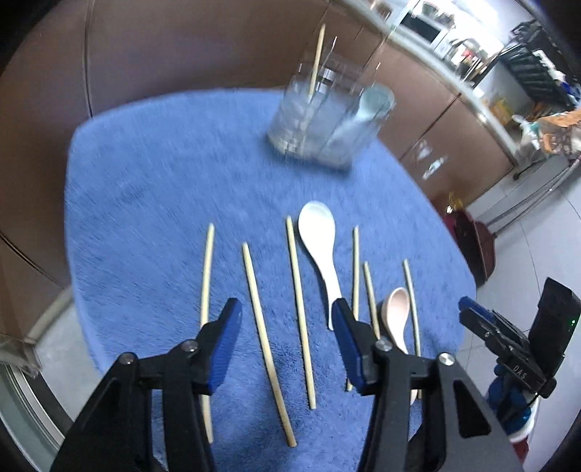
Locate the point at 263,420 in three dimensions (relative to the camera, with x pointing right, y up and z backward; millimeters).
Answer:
(-20, -148, -143)

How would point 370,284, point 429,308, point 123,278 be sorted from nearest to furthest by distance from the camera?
point 123,278, point 370,284, point 429,308

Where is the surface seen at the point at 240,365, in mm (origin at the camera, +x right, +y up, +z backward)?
(-38, -99, -161)

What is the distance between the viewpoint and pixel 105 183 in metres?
0.18

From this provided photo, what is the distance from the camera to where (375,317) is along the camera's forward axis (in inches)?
8.89

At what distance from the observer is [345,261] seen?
0.819 feet

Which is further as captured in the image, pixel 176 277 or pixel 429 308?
pixel 429 308

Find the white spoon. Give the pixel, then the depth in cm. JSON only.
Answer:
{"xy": [321, 243], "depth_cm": 23.5}

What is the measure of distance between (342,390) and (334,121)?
1.018 feet

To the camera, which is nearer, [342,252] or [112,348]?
[112,348]

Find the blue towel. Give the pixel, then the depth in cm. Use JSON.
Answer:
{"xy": [153, 189], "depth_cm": 20.0}

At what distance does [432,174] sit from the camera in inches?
37.92

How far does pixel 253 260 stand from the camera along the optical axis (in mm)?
209

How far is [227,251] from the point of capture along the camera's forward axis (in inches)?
7.99

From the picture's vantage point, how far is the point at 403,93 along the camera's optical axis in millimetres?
795

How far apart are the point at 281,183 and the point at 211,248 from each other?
0.12 m

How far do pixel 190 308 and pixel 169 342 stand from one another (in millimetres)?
35

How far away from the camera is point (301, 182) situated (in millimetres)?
281

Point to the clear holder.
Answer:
[323,120]

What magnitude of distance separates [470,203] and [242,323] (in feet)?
4.22
